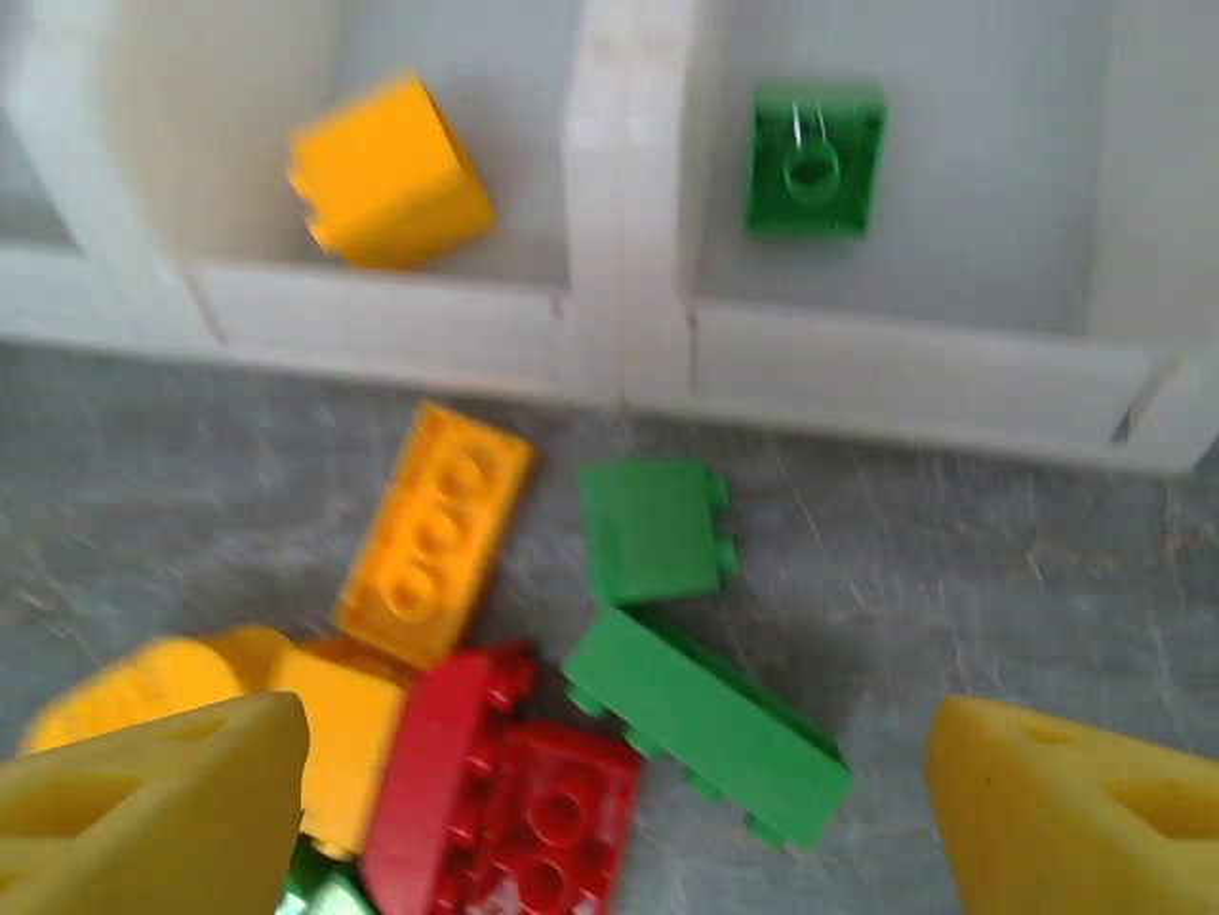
Can you estimate how long the orange-yellow brick located at x=421, y=572 is?
[A] 6.3 cm
[B] 9.8 cm
A

For a two-finger grasp, how wide is the orange-yellow brick located at x=421, y=572?
[A] 2.2 cm
[B] 3.3 cm
B

What's the distance to the small green brick located at x=654, y=544 from the camera position?
[A] 10.5 cm
[B] 17.2 cm
B

